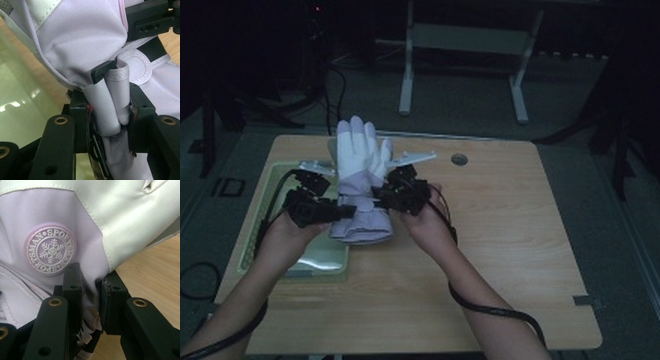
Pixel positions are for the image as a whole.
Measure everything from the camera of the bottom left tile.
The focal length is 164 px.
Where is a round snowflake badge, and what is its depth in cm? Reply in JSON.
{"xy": [50, 250], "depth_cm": 8.9}
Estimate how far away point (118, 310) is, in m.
0.077
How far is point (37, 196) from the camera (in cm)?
8.0
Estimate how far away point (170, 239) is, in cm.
32.6
